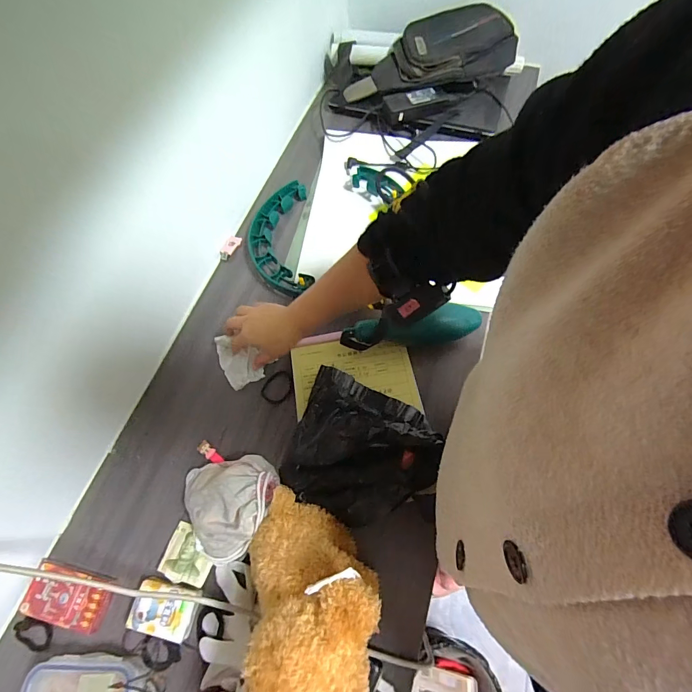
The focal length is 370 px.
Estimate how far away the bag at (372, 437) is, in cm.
52.2
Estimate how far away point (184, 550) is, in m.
0.500
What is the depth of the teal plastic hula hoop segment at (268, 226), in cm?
70.5
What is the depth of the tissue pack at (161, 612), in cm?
47.3
